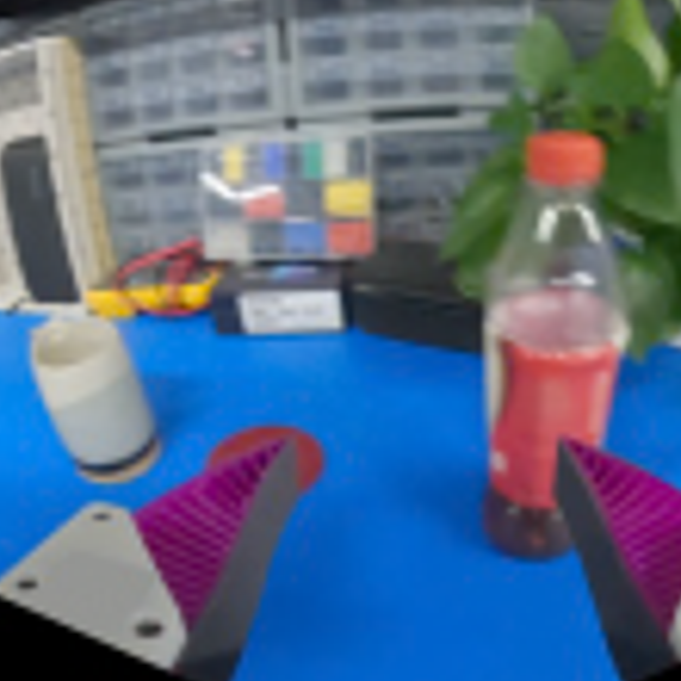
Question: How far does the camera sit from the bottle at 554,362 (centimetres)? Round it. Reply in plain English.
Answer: The estimated depth of the bottle at 554,362 from the camera is 20 centimetres.

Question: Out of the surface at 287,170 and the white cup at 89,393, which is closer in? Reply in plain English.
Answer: Looking at the surface at 287,170 and the white cup at 89,393, the camera sits closer to the white cup at 89,393.

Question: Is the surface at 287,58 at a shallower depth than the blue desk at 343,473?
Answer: no

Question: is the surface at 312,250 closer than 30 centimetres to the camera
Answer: no

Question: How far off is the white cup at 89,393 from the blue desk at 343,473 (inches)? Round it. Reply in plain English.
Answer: A string stretched from the blue desk at 343,473 to the white cup at 89,393 would measure 7 inches.

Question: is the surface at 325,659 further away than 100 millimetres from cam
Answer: yes

